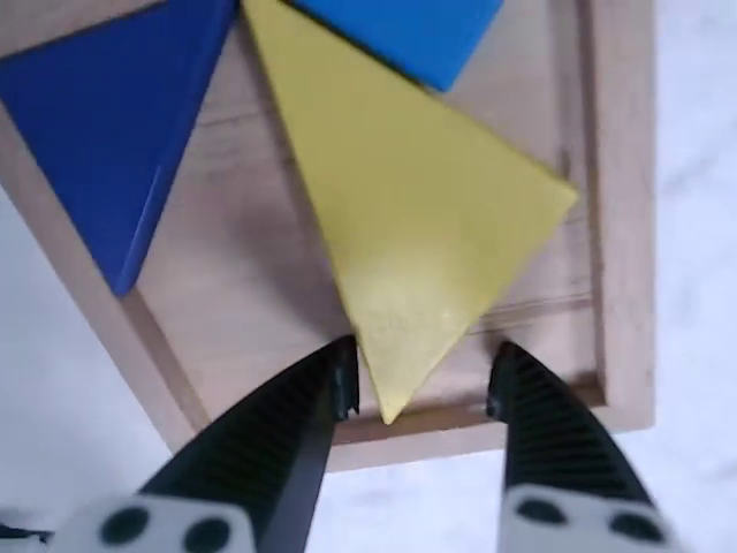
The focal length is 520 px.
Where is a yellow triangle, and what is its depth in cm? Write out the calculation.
Pixel: (415, 219)
Edge pixels: (315, 212), (510, 146)
Span in the image = √((510 - 315)² + (212 - 146)²) = 206 px
True span ≈ 4.0 cm
Depth = focal length × true span / span in the image = 520 × 4.0 / 206 = 10.1 cm
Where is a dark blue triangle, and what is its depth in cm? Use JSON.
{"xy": [104, 126], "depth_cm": 10.2}
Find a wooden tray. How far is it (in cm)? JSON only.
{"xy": [628, 173], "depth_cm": 10.0}
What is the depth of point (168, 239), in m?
0.118
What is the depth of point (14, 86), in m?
0.100
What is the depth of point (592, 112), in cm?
9.6
